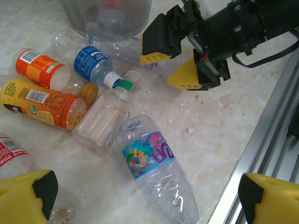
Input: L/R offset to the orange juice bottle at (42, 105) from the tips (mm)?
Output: left: 168 mm
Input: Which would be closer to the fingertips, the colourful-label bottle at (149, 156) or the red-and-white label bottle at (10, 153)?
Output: the colourful-label bottle
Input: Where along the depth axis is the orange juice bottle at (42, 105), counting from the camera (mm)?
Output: 291 mm
